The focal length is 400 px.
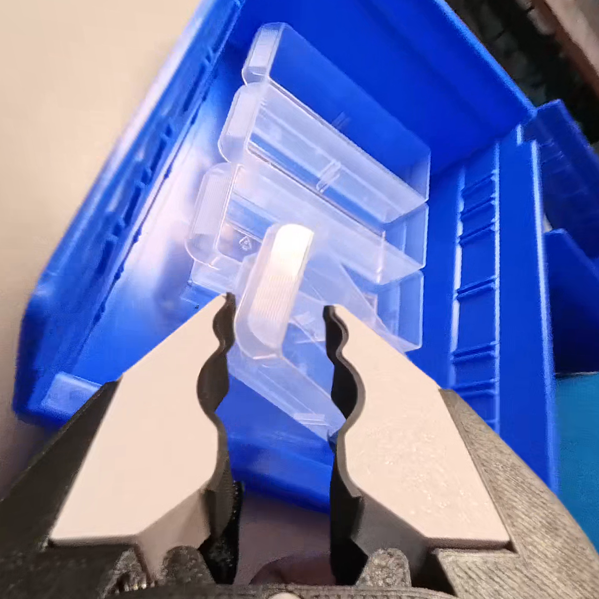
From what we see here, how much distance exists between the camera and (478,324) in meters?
0.246

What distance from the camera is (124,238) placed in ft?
0.522

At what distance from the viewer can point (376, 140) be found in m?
0.330

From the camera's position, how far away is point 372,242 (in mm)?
256

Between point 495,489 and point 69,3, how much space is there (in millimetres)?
306

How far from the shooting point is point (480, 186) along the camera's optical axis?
306 mm

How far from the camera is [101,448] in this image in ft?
0.240

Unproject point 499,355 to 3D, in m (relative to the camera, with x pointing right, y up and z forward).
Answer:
(0.111, -0.033, 0.225)

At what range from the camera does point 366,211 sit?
31.6 cm

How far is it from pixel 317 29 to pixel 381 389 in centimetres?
27.4

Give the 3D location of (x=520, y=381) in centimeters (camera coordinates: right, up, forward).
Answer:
(11.5, -4.4, 20.8)

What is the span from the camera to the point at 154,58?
0.853ft

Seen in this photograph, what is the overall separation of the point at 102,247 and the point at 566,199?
65.0cm

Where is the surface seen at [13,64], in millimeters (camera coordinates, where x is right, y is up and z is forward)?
(-142, 114, 207)

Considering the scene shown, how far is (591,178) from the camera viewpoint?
563 millimetres
